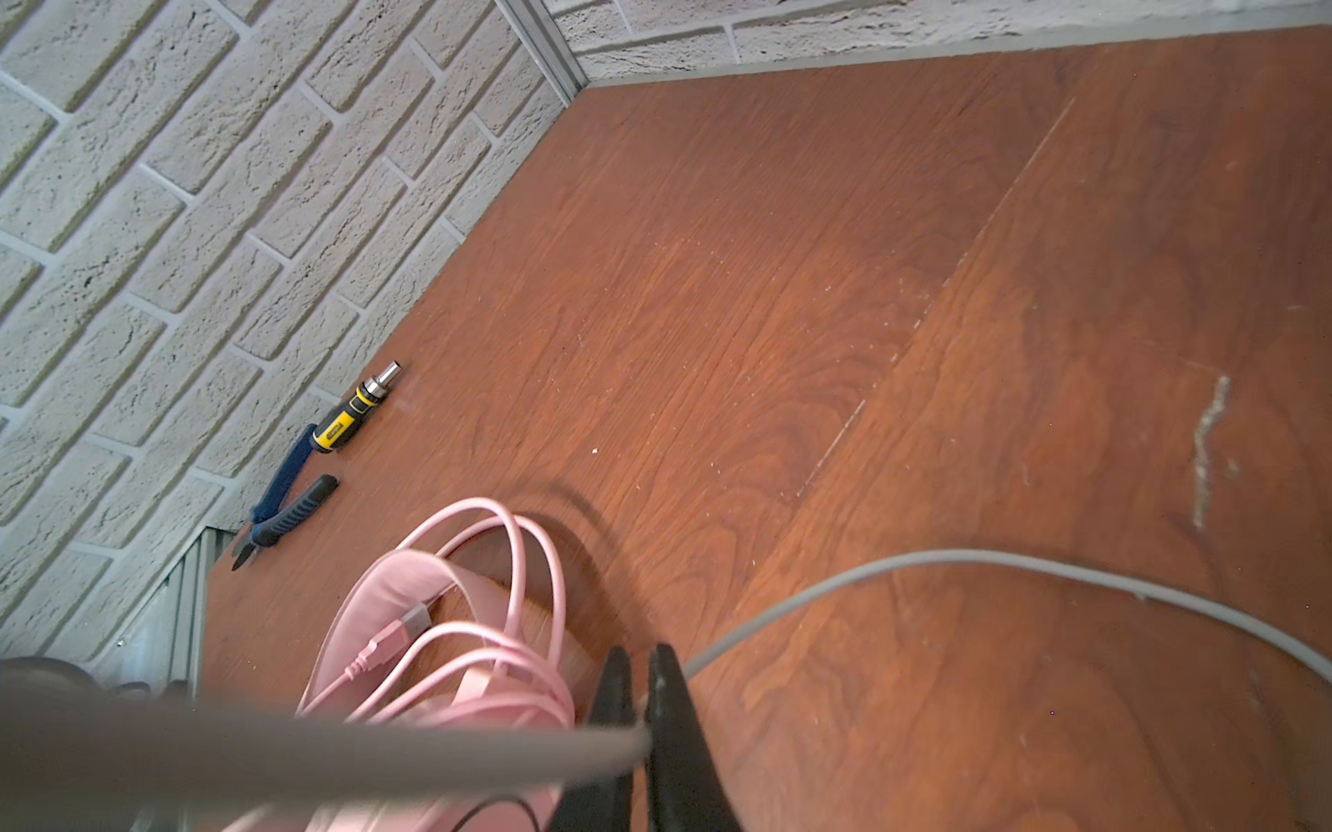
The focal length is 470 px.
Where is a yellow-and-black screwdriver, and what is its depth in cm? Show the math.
Location: (339, 426)
Edge pixels: (317, 450), (395, 362)
Size in pixels = sqrt((395 - 317)^2 + (450 - 362)^2) = 118 px
True size ≈ 11.4 cm
Depth = focal length * true size / size in pixels = 470 * 11.4 / 118 = 45.4 cm
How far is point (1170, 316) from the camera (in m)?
0.172
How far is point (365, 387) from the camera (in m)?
0.482
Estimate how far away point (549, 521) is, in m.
0.291
